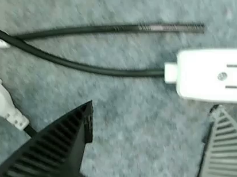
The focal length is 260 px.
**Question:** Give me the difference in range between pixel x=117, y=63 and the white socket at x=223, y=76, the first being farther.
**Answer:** About 2.9 centimetres

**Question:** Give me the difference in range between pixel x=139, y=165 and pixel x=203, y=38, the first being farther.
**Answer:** About 3.0 centimetres

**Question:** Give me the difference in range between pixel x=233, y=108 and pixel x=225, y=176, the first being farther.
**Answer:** About 9.3 centimetres

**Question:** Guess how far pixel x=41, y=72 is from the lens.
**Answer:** About 17.6 centimetres

